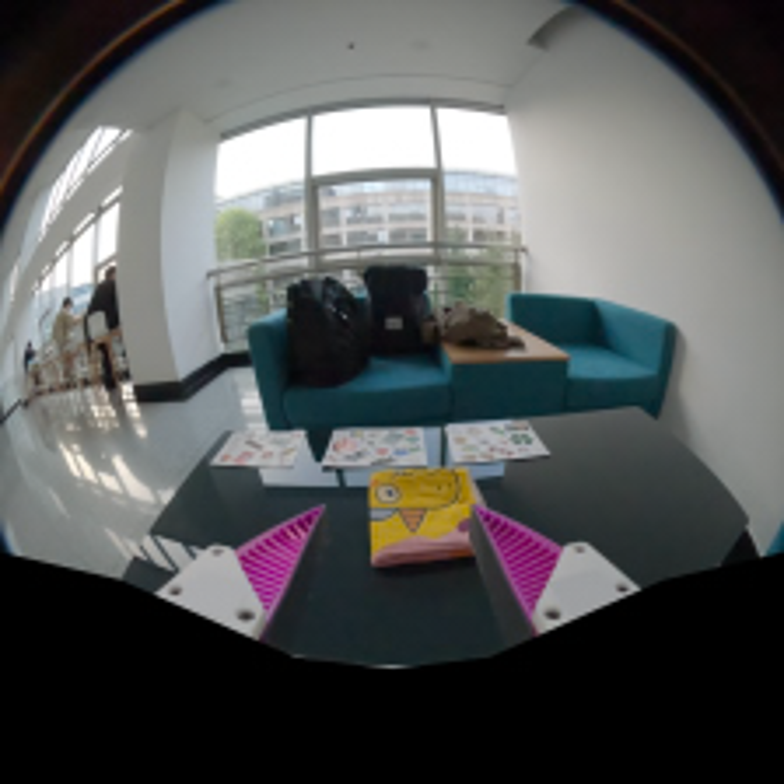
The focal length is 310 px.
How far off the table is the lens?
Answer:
The camera is at 0.369 meters.
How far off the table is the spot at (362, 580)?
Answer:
It's 0.000 meters up.
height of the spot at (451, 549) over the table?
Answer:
It's 0.021 meters up.
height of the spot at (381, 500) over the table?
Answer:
Its height is 0.028 meters.
